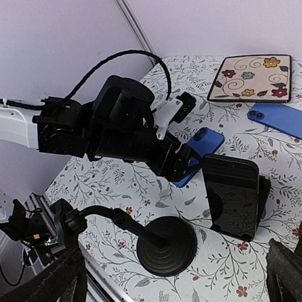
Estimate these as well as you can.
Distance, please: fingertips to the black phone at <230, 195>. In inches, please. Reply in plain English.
My estimate: 7.0 inches.

